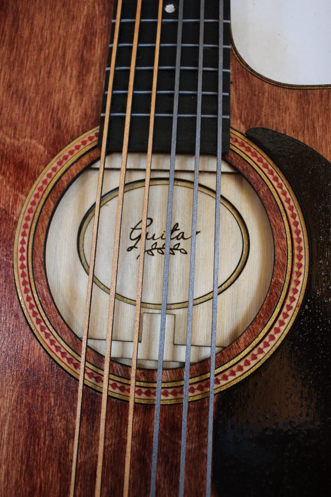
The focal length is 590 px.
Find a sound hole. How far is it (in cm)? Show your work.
Pixel: (232, 273)
Opposite edges: (45, 259), (272, 255)
Apparent size = √((272 - 45)² + (259 - 255)²) = 227 px
Actual size ≈ 7.4 cm
Distance from the camera = focal length × actual size / apparent size = 590 × 7.4 / 227 = 19.2 cm
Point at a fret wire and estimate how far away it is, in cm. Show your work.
Pixel: (163, 92)
Opposite edges: (105, 92), (227, 93)
Apparent size = √((227 - 105)² + (93 - 92)²) = 122 px
Actual size ≈ 4.1 cm
Distance from the camera = focal length × actual size / apparent size = 590 × 4.1 / 122 = 19.8 cm
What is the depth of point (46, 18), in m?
0.214
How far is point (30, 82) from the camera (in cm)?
20.7
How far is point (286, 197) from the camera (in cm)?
18.9
